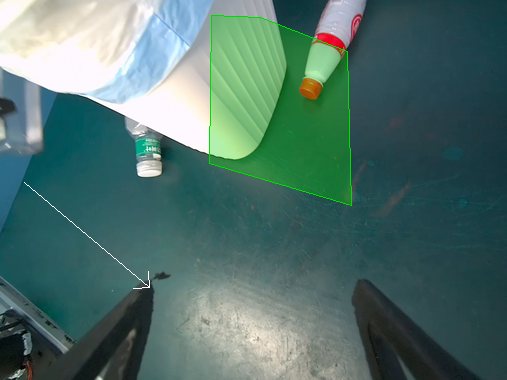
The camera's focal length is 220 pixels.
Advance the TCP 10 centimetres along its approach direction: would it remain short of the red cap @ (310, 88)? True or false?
true

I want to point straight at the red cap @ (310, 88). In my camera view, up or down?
up

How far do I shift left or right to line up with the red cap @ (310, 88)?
9.0 centimetres to the right

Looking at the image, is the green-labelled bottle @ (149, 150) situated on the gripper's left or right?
left

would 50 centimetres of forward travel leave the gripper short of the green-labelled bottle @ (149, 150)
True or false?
false

